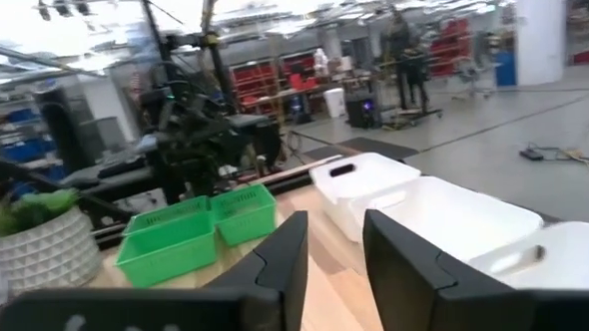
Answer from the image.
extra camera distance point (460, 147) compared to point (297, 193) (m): 2.6
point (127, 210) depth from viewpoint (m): 0.8
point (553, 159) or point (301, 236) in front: point (301, 236)
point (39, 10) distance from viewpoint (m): 3.8
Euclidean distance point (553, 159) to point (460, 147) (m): 0.9
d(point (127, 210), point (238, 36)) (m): 4.0
